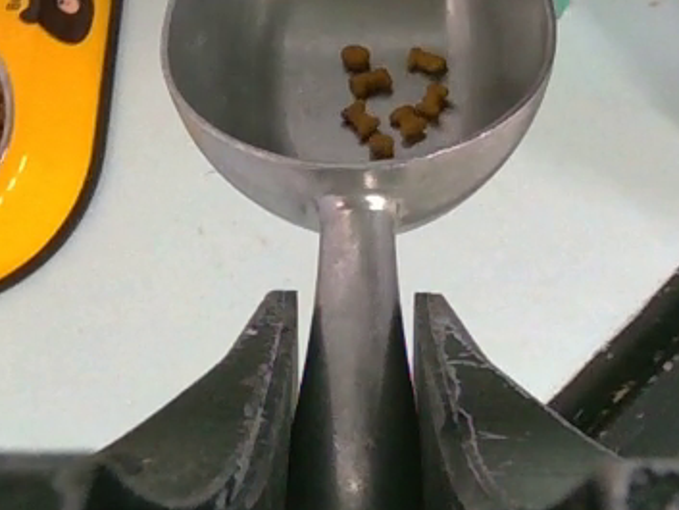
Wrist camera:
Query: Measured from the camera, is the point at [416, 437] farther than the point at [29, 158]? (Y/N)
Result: N
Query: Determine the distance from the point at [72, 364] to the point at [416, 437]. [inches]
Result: About 18.3 inches.
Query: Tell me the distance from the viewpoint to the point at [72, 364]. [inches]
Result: Maybe 20.2 inches.
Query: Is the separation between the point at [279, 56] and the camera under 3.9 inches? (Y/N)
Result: N
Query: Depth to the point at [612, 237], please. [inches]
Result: Somewhere near 19.8 inches.
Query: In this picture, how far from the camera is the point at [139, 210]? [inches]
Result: I'd say 20.7 inches.
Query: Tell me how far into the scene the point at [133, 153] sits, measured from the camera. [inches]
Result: I'd estimate 20.9 inches.
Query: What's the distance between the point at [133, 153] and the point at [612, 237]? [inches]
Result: About 12.0 inches, straight-line.
